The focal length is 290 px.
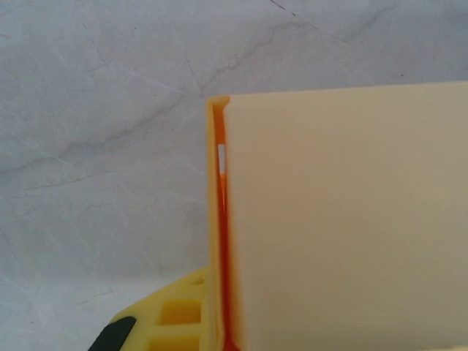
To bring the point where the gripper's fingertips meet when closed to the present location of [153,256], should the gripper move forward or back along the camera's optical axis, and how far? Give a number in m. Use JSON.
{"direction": "forward", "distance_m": 0.044}

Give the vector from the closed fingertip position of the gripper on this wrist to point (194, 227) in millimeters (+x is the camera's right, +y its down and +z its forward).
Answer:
(-18, -11, 47)

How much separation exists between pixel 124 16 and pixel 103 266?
0.130 metres

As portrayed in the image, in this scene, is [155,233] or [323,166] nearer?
[323,166]

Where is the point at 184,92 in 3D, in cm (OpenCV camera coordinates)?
(-2.4, -4.3, 14.9)

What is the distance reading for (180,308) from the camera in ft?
0.226

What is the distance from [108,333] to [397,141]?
72 millimetres

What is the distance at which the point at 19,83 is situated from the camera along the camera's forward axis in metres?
0.145

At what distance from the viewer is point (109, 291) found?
134 millimetres

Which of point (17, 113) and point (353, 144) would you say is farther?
point (17, 113)

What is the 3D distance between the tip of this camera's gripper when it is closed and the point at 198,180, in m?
0.063

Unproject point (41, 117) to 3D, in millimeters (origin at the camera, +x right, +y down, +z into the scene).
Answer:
(-95, -30, 143)

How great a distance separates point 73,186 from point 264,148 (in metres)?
0.114

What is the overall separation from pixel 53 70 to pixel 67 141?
0.129 feet

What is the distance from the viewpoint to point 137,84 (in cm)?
14.9

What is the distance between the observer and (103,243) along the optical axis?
0.137 metres

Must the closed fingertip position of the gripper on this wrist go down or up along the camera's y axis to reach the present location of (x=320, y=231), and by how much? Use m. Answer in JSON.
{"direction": "up", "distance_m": 0.024}

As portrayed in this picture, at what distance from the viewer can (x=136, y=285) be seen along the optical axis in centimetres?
13.5

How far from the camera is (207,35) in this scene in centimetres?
15.5

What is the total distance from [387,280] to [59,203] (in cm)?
14.1

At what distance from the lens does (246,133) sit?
64 millimetres

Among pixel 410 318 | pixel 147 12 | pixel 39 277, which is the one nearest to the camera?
pixel 410 318

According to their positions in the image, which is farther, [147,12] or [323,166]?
[147,12]

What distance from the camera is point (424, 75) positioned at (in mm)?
159

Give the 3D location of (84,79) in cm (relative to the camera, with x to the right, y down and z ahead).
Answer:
(-7.5, -5.0, 14.7)

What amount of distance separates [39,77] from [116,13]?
53 millimetres

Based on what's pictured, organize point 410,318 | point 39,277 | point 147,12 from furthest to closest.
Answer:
point 147,12 → point 39,277 → point 410,318
